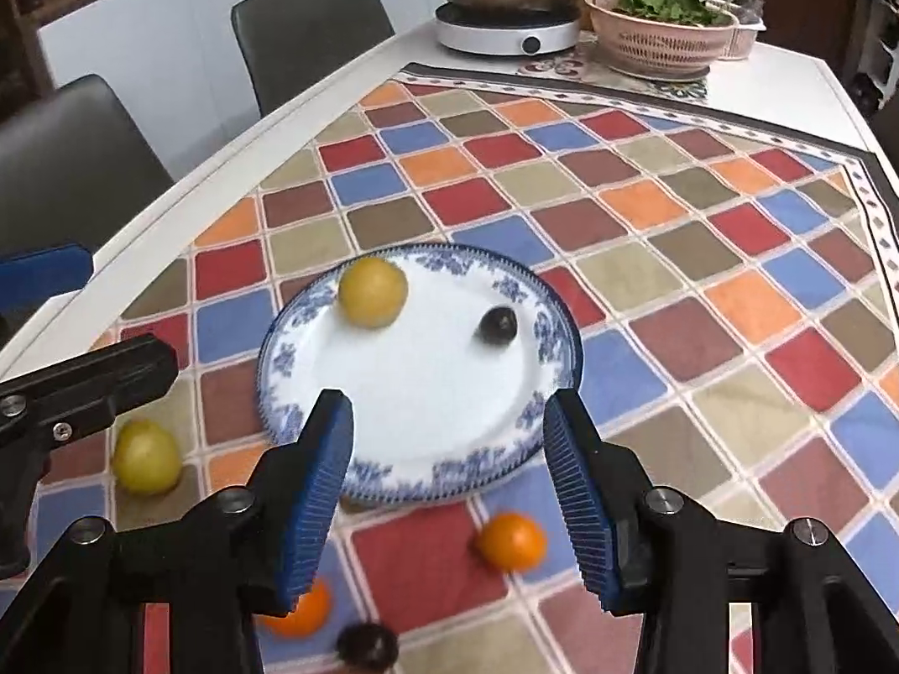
Determine whether the yellow fruit at column 372, row 289 is narrower than 7 centimeters. Yes or no?
Answer:
Yes.
In this picture, how far from the camera is the plate?
Answer:
31.0 centimeters.
The yellow fruit at column 372, row 289 is how far from the camera?
Answer:
34.4 centimeters.
